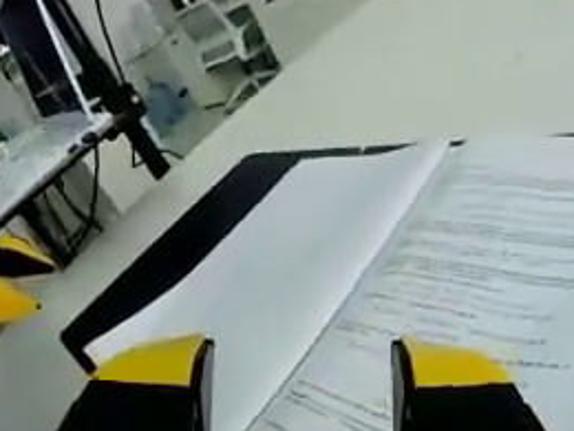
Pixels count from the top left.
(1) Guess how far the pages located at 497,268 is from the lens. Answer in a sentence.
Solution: Relative to the camera, the pages located at 497,268 sit at a depth of 24.2 cm.
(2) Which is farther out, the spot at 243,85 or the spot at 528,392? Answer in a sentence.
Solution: Out of the spot at 243,85 and the spot at 528,392, the one further from the camera is the spot at 243,85.
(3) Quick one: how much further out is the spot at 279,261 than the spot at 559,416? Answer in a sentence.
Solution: Depth-wise, the spot at 279,261 exceeds the spot at 559,416 by 20.7 cm.
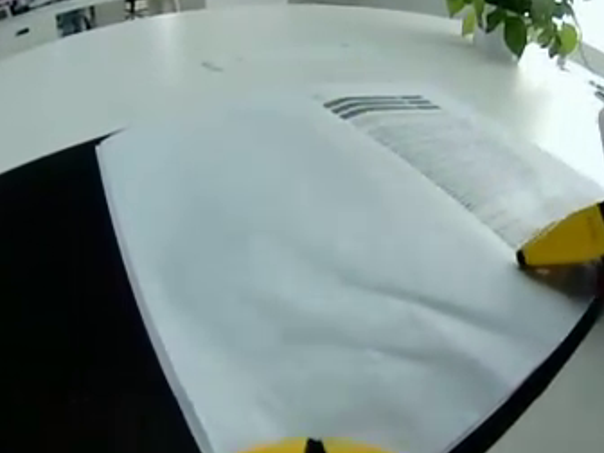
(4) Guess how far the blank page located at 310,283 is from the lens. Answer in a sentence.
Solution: Relative to the camera, the blank page located at 310,283 sits at a depth of 17.1 cm.
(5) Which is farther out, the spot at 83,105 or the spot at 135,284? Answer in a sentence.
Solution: Out of the spot at 83,105 and the spot at 135,284, the one further from the camera is the spot at 83,105.
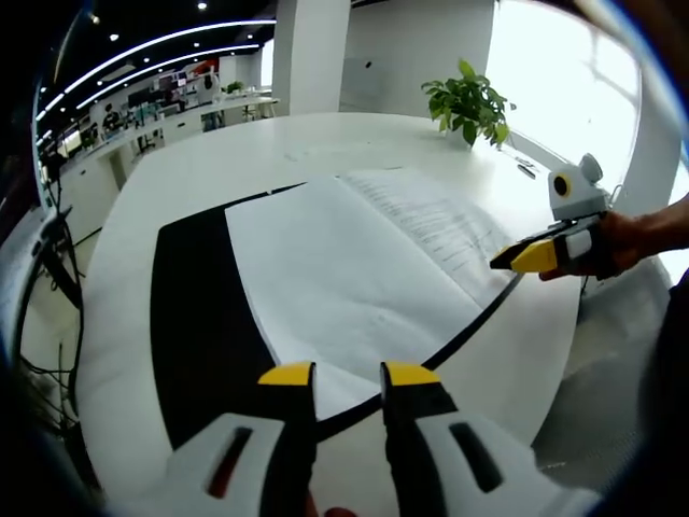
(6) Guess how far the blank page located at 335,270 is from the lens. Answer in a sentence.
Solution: Relative to the camera, the blank page located at 335,270 sits at a depth of 22.1 cm.
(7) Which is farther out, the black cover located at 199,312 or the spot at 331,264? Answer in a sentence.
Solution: Out of the black cover located at 199,312 and the spot at 331,264, the one further from the camera is the spot at 331,264.
